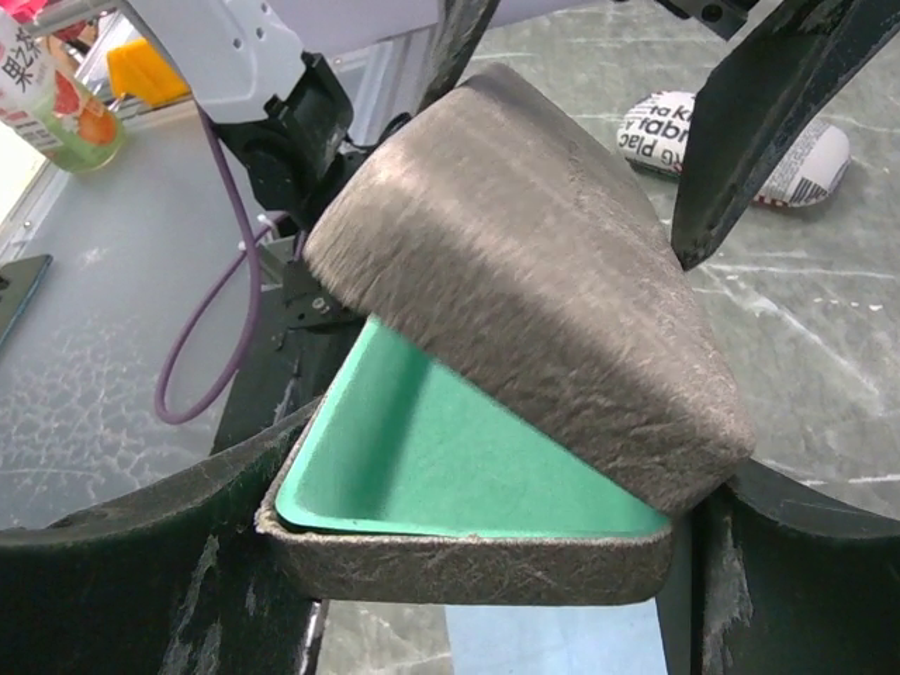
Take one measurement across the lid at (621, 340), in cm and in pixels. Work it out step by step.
Actual size ≈ 6.3 cm
Edges: (380, 147), (752, 445)
Size in the image = √((752 − 380)² + (445 − 147)²) = 477 px
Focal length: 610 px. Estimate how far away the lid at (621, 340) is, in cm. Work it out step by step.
Distance from the camera = focal length × actual size ÷ size in the image = 610 × 6.3 ÷ 477 = 8.1 cm
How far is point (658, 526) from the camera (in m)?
0.087
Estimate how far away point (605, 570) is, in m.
0.087
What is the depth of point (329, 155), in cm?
43.3
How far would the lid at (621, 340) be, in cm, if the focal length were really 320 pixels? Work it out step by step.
Distance from the camera = focal length × actual size ÷ size in the image = 320 × 6.3 ÷ 477 = 4.2 cm
